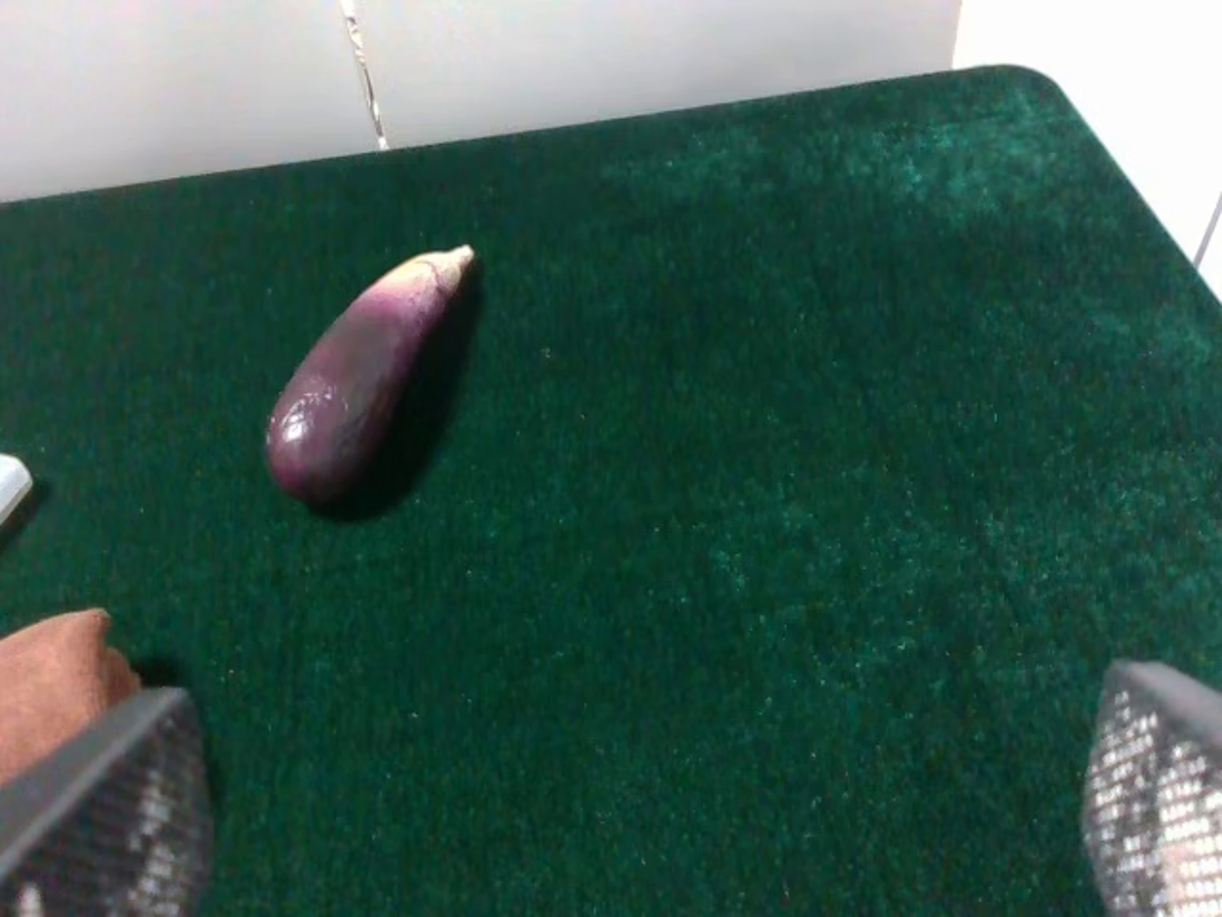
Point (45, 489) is 0.0 inches above the table.
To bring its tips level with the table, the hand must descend 10.3 inches.
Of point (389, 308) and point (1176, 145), point (389, 308) is higher.
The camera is 14.7 inches above the table.
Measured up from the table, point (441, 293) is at 0.8 inches.
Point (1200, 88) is 1.9 inches above the table.
